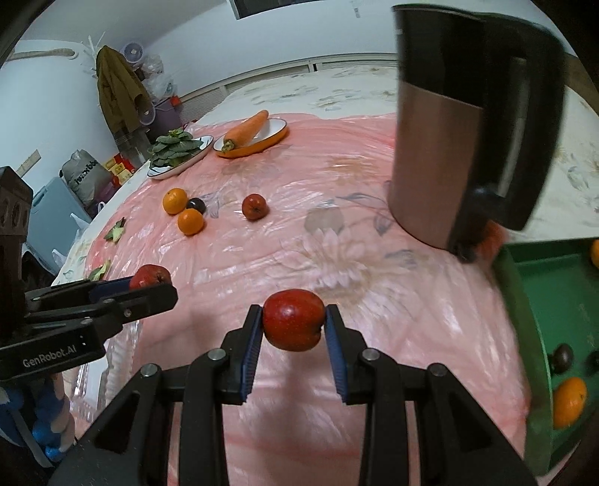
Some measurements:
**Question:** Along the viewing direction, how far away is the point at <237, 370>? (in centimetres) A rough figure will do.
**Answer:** Along the camera's viewing axis, the point at <237, 370> is 7 cm out.

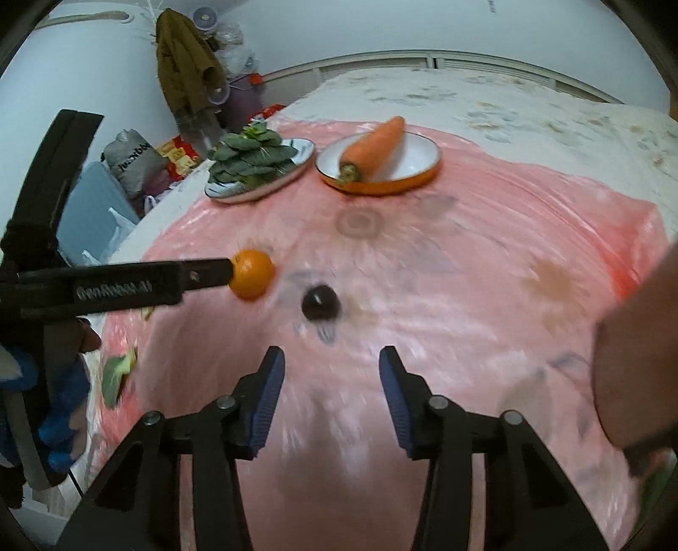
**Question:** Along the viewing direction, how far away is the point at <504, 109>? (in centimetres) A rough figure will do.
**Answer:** Along the camera's viewing axis, the point at <504, 109> is 42 cm out.

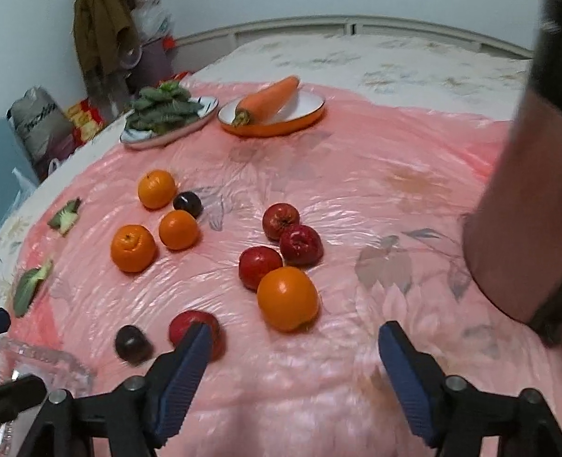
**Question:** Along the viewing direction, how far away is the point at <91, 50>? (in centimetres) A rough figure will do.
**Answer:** Along the camera's viewing axis, the point at <91, 50> is 116 cm out.

